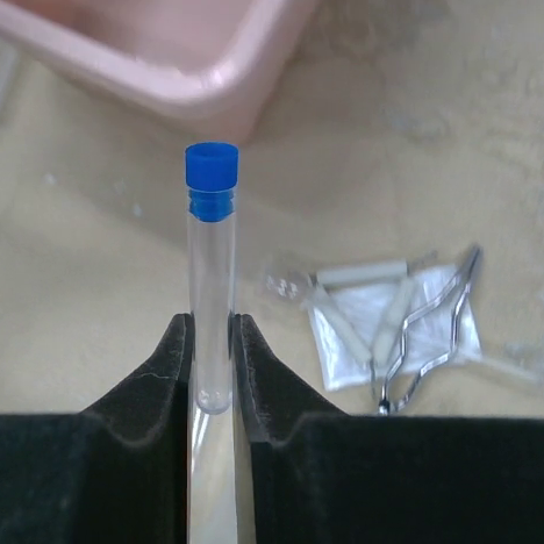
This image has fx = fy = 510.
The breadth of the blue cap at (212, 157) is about 12 mm.
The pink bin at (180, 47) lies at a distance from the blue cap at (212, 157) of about 274 mm.
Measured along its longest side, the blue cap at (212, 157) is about 18 mm.
